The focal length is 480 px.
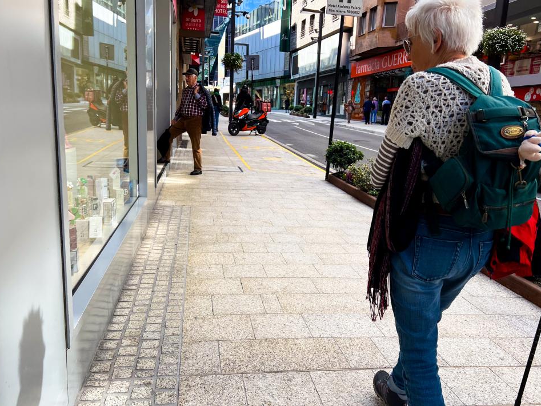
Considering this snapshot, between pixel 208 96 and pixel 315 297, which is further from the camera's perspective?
pixel 208 96

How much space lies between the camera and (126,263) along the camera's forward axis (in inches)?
156

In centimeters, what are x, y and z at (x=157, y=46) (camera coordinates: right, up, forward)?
(-246, 342, 1057)

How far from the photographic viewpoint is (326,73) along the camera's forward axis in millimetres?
48012

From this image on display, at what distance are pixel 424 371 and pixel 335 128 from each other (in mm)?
28026

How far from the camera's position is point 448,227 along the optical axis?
187cm

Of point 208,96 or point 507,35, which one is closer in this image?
point 208,96

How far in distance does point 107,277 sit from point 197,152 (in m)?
6.52

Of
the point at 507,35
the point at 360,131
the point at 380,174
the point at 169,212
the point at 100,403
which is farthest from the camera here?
the point at 360,131

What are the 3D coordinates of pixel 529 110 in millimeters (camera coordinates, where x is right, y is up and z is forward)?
(989, 354, 1811)

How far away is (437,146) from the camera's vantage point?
181 centimetres

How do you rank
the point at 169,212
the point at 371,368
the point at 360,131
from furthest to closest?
the point at 360,131, the point at 169,212, the point at 371,368

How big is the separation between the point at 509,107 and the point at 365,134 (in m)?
25.2

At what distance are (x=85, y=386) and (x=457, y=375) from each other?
2130 millimetres

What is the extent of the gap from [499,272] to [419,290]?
376mm

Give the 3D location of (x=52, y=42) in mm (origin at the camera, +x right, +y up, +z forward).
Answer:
(-908, 672, 2026)

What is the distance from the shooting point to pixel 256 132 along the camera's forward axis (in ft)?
72.0

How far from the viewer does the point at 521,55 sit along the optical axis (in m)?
21.6

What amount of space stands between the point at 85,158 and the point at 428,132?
2.43 m

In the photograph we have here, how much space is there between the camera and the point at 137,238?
182 inches

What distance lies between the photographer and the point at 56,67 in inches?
81.7

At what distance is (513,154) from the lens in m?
1.68

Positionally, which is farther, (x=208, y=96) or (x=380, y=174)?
(x=208, y=96)
